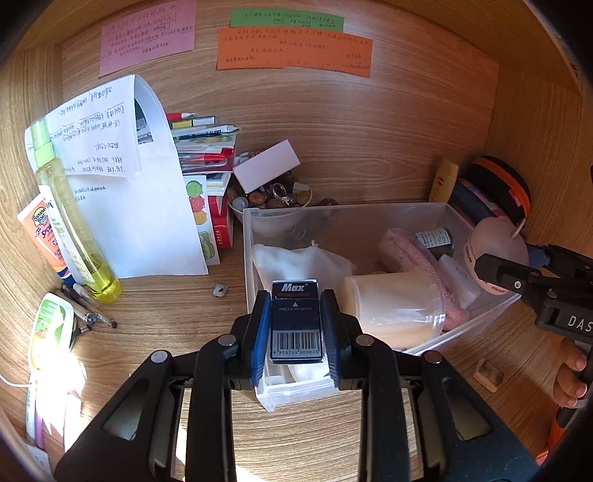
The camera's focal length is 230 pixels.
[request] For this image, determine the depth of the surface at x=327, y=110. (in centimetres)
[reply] 27.7 cm.
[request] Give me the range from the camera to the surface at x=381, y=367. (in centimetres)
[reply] 6.2 cm.
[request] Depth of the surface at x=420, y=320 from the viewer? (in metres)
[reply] 0.124 m.
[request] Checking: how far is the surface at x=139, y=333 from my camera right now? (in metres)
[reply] 0.174 m.
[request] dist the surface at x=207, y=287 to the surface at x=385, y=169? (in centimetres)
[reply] 32.5 cm.
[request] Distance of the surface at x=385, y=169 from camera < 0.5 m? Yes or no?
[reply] Yes.
